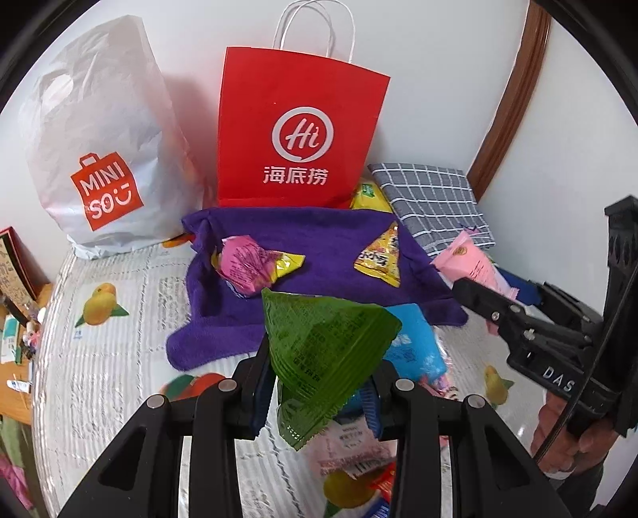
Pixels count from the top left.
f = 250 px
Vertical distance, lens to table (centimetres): 23.6
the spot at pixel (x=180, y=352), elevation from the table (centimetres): 2.0
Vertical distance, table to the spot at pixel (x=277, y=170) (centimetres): 9.4
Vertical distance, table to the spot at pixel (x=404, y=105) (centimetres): 23.0
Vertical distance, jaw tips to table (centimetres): 11.9
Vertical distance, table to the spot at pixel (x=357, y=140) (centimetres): 15.5
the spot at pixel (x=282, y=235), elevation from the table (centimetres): 0.0
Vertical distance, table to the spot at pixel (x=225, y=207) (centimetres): 3.5
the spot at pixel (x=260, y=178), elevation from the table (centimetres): 8.2
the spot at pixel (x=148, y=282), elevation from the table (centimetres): 0.0
